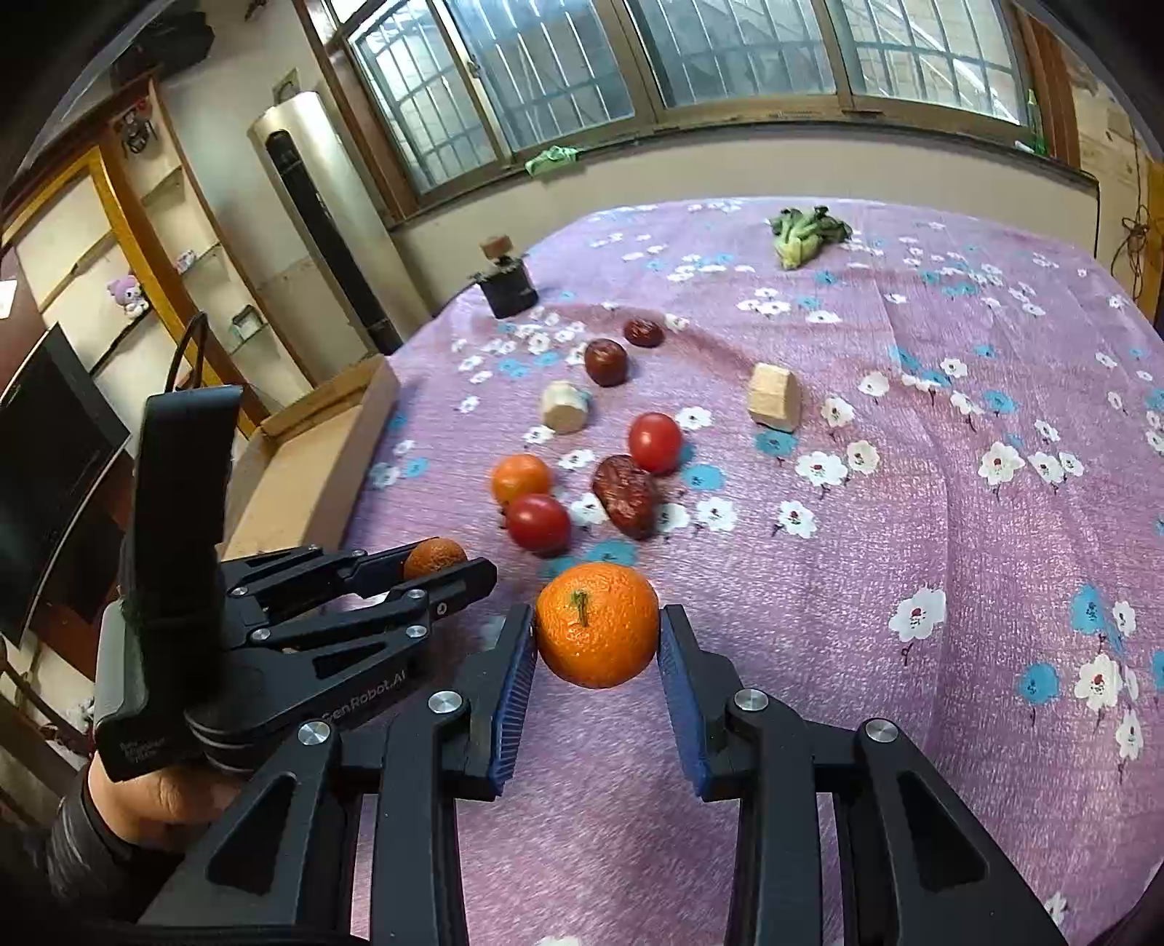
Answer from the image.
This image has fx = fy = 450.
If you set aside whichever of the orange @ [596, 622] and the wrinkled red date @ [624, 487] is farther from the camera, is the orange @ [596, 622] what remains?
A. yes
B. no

A

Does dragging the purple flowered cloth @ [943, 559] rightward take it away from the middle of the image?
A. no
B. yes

B

